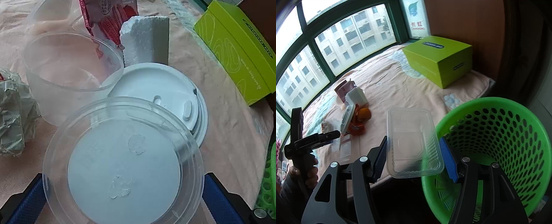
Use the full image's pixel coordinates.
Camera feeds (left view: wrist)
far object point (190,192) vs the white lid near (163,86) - The white lid near (163,86).
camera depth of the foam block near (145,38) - 0.16 metres.
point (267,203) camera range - 0.22 metres.
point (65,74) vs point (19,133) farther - Point (65,74).
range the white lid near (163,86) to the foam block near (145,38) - 0.05 metres.
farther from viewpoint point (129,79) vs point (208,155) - Point (208,155).
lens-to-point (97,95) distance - 0.14 metres.
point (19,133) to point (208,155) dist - 0.19 metres.
